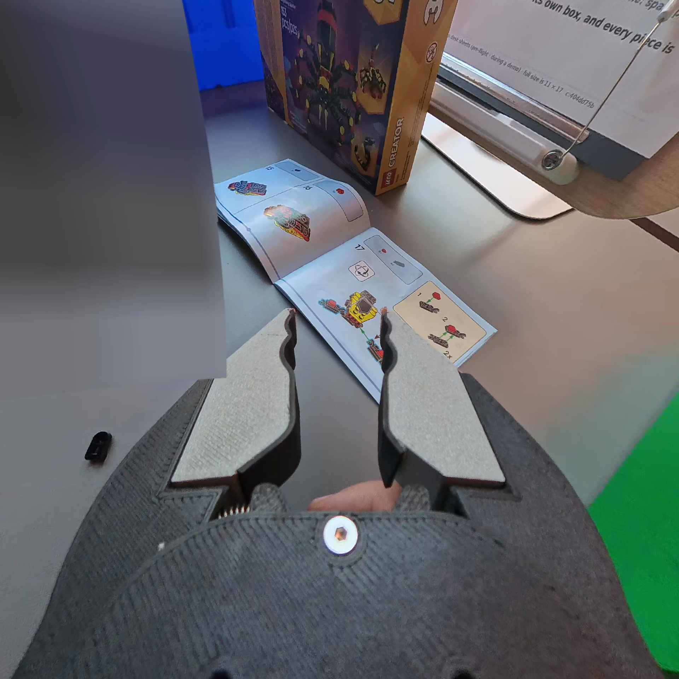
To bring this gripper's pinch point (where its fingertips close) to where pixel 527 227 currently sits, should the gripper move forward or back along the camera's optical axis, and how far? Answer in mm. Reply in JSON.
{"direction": "forward", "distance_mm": 111}

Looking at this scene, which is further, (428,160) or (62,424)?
(428,160)

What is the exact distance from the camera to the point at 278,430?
73mm

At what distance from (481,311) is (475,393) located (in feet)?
0.49

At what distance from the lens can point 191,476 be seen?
63 mm

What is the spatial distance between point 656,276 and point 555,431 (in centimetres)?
19.0

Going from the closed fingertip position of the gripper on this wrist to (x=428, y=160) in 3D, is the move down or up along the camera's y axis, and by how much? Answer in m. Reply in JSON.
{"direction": "up", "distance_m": 0.180}

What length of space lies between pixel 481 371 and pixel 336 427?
0.10 meters

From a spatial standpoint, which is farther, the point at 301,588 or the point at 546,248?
the point at 546,248

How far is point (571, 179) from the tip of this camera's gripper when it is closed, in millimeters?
191

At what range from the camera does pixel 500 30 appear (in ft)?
0.67

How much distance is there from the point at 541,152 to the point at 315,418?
0.23m

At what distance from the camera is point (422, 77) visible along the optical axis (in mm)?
206

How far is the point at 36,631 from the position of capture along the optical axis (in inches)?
4.80

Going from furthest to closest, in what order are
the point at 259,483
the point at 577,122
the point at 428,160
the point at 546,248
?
the point at 428,160 > the point at 546,248 > the point at 577,122 > the point at 259,483

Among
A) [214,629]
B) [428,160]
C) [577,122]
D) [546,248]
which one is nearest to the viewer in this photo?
[214,629]

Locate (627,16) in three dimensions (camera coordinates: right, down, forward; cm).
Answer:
(16.8, -18.8, 16.6)

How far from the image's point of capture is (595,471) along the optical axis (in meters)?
0.17

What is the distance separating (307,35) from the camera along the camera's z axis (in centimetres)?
23.4

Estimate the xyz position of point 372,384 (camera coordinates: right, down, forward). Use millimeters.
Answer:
(21, 29, 182)

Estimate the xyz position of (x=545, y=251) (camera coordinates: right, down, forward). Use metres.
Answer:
(0.181, -0.077, 0.250)

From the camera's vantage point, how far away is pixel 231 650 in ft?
0.12

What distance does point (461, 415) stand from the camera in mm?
79

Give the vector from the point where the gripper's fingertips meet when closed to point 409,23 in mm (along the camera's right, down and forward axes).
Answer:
(43, -177, 20)

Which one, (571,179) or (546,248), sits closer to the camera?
(571,179)

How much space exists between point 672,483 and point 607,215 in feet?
0.54

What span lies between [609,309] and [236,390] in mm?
281
